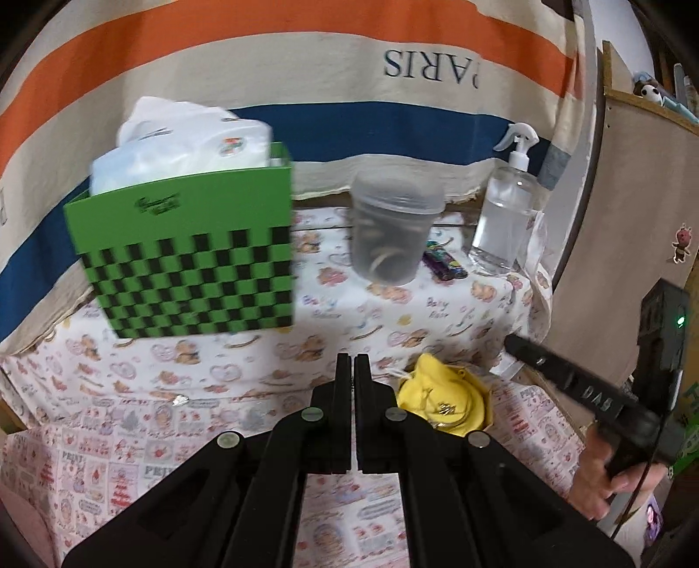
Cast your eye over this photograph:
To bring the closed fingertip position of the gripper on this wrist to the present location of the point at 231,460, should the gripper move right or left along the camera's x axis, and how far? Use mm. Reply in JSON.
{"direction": "left", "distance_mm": 31}

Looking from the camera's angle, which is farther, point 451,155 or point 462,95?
point 451,155

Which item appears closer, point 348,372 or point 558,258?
point 348,372

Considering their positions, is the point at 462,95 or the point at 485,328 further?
the point at 485,328

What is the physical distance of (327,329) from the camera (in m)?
0.269

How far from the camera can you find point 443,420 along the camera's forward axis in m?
0.281

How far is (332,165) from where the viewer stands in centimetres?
27.0

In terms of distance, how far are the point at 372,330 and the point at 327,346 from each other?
0.053m

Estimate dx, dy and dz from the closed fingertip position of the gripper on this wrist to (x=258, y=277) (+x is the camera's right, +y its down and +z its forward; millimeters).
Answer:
(-64, -45, 54)

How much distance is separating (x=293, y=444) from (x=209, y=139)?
18.9 cm

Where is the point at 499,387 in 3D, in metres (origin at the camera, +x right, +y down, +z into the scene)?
(0.233, 0.148, 0.347)

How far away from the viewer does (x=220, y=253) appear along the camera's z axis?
16.4 cm

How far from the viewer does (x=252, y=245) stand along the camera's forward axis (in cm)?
16.8

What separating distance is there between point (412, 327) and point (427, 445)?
24.9cm

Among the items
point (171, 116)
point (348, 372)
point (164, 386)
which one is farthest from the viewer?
point (164, 386)

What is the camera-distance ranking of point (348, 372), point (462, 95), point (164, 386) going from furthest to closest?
point (164, 386) → point (462, 95) → point (348, 372)

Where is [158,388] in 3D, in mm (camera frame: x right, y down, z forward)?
(-225, 115, 245)

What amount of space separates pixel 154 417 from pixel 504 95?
1.969 feet

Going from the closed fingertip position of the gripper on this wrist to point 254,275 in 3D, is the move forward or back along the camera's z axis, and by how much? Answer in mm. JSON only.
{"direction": "forward", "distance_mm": 52}

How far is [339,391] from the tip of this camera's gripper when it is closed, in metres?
0.038

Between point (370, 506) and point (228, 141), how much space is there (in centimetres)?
34.3

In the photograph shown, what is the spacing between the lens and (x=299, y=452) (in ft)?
0.202

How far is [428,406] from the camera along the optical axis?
29.7cm

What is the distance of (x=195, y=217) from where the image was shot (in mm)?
143

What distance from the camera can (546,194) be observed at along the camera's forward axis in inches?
10.98

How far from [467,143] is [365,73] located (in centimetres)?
14.0

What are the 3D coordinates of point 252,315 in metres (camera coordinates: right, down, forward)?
(-0.076, 0.019, 0.204)
